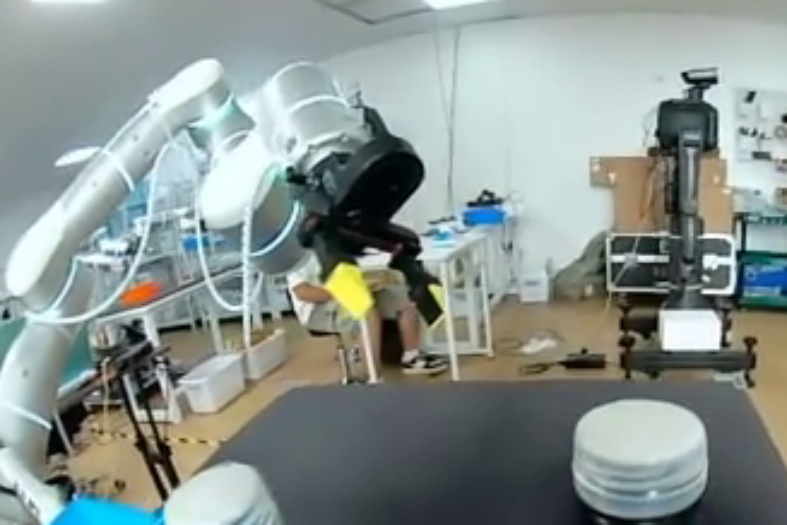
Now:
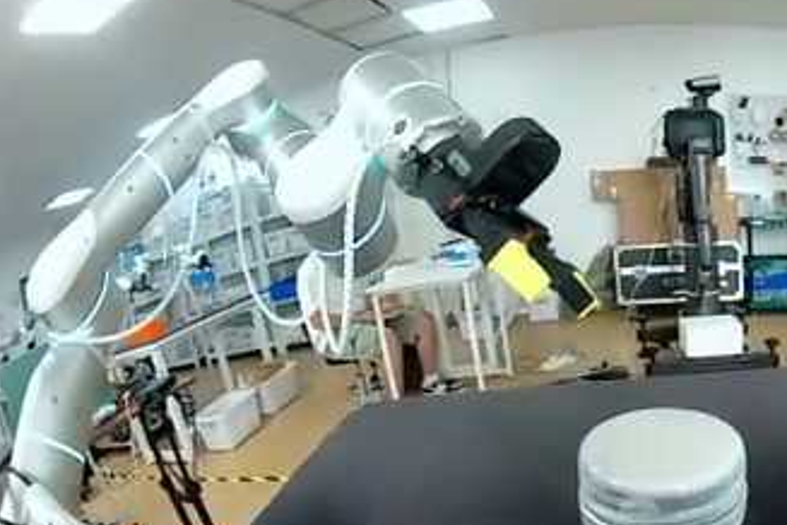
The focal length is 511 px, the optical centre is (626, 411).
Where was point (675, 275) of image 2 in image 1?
[661, 266]
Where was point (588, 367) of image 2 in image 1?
[567, 352]
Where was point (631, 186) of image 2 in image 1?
[628, 174]
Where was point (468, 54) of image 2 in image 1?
[477, 32]
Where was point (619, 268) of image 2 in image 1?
[611, 254]
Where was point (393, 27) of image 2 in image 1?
[403, 3]
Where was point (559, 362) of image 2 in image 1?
[540, 345]
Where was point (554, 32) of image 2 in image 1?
[565, 15]
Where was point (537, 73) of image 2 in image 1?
[545, 55]
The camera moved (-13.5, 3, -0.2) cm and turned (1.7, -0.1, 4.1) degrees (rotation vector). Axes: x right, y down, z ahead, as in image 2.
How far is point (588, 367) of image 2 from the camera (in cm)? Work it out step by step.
Match in image 1: (567, 352)
Lens distortion: small
Without the rotation = (567, 352) rotated by (-1.7, 0.1, -4.1) degrees = (565, 372)
Parallax in x = 565 - 588 = -23 px
Pixels from centre = 565 - 626 = -61 px
Depth = (focal length * move right - pixels from centre * move ahead) / parallax = (511 * (-13.5) - (-61) * (-0.2)) / (-23) = (-6898.5 - 12.2) / (-23) = -6910.7 / (-23) = 300.5 cm
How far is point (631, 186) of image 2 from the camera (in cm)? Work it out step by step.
Match in image 1: (628, 174)
Lens distortion: too large to triangulate
Depth ~ 371.2 cm
